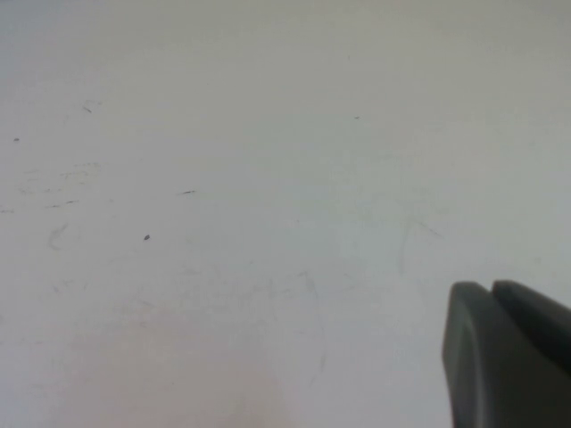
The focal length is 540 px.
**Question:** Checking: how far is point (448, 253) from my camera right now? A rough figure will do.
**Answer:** 330 mm

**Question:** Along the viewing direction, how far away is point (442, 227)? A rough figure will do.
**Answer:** 346 mm

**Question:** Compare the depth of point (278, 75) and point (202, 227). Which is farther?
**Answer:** point (278, 75)

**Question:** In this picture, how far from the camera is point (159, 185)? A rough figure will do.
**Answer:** 401 mm

